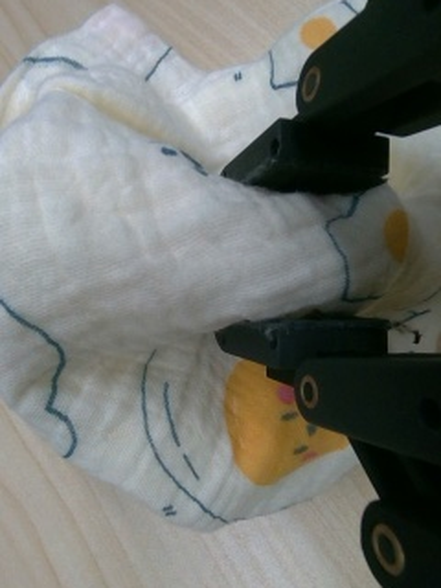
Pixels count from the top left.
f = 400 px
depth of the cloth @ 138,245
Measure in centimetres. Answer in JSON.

{"estimate_cm": 7.7}

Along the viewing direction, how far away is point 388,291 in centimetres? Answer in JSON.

{"estimate_cm": 8.8}

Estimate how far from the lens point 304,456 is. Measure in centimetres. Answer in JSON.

{"estimate_cm": 9.7}

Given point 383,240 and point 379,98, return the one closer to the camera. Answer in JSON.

{"estimate": "point 379,98"}

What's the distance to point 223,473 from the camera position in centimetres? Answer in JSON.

{"estimate_cm": 9.5}

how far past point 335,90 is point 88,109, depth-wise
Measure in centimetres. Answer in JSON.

{"estimate_cm": 2.6}

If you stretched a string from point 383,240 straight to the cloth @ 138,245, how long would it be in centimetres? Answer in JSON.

{"estimate_cm": 5.0}

